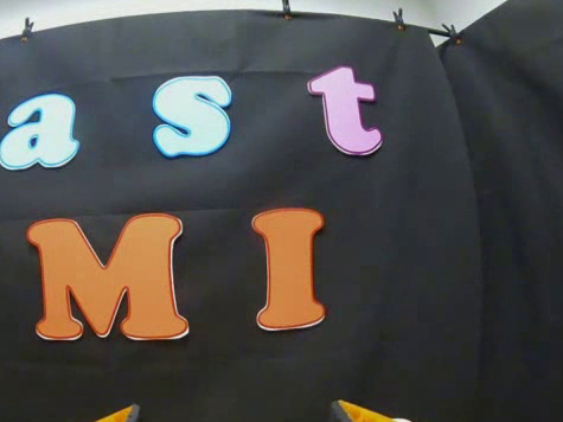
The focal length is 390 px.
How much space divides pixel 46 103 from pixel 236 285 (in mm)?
673

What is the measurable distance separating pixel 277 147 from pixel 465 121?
0.572 m

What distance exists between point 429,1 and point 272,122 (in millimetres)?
1227

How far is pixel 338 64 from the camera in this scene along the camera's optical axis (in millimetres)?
962

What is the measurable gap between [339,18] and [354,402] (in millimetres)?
1180

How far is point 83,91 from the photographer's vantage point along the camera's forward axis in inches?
31.18

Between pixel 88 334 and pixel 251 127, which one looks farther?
pixel 251 127

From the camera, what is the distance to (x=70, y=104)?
0.773 m

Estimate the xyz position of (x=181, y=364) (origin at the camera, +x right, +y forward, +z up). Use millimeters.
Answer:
(-205, 721, -367)

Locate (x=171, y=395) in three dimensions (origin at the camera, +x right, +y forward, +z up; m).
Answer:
(-0.228, 0.699, -0.447)

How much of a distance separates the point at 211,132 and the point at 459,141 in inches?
26.37

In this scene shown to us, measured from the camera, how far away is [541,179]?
73.2 cm

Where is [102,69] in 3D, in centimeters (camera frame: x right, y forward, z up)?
(-43.3, 82.1, 41.9)

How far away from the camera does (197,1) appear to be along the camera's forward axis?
3.664 feet

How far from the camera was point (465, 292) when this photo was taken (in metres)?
0.857

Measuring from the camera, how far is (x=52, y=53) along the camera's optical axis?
0.807 meters

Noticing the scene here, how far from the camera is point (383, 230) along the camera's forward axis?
880mm

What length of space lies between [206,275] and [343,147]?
469mm

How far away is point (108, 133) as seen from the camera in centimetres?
78.3

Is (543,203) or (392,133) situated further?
(392,133)
